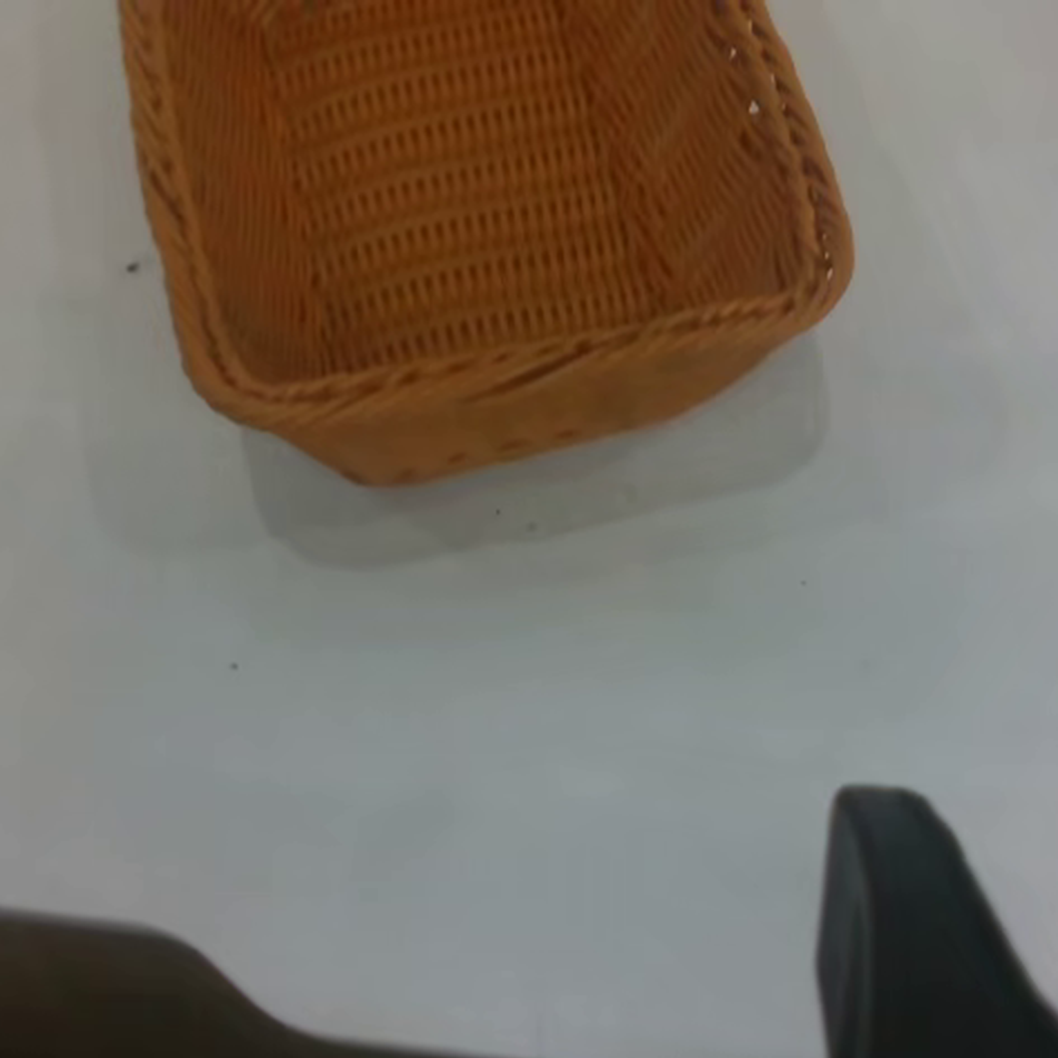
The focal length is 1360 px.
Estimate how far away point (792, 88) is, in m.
0.428
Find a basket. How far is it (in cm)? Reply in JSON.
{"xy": [524, 390], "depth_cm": 38.0}
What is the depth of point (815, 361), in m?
0.490
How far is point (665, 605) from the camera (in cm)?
45.5
